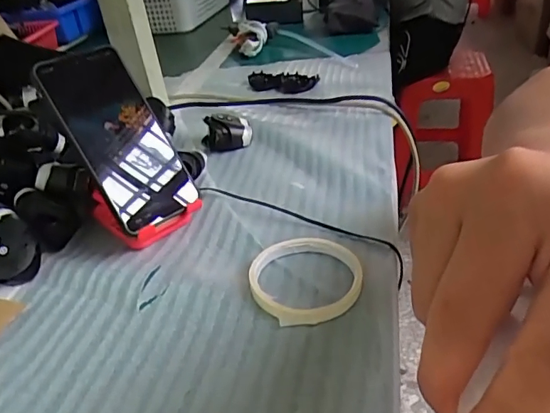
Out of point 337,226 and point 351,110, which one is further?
point 351,110

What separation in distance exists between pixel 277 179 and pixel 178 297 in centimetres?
18.4

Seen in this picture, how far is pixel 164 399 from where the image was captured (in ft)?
0.981

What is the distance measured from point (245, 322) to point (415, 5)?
1.276 metres

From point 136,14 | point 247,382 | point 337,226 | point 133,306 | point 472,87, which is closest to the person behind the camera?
point 247,382

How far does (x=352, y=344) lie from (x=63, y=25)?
119.5cm

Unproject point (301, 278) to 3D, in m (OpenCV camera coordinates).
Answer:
(0.021, 0.058, 0.382)

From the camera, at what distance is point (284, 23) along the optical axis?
990 mm

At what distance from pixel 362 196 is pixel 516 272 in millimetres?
331

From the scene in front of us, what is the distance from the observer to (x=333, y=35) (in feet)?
3.110

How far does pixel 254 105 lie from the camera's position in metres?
0.652

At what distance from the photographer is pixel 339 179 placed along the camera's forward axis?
0.489 metres

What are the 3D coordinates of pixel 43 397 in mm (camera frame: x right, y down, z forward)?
(-150, 124, 307)

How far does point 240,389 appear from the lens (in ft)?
0.976

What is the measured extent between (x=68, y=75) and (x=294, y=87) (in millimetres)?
372

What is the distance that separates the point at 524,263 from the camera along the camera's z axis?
5.39 inches

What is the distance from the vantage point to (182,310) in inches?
14.03

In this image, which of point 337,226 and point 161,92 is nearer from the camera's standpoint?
point 337,226

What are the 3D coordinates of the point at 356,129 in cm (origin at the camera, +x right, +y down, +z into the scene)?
(10.3, -9.8, 60.2)

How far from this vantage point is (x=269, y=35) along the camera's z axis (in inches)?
36.18

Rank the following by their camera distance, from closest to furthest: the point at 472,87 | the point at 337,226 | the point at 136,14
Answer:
the point at 337,226
the point at 136,14
the point at 472,87

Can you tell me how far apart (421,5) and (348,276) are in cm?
124.6

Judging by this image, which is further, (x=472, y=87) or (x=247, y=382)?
(x=472, y=87)
